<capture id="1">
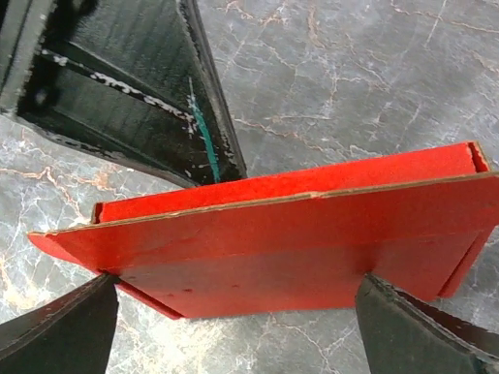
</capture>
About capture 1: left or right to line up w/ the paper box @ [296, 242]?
Right
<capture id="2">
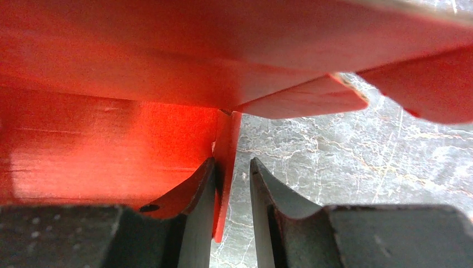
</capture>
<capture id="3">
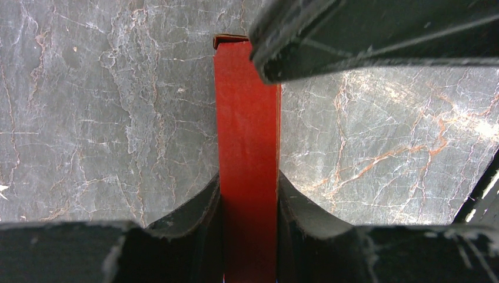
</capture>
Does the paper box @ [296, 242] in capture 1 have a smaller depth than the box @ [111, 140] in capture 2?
Yes
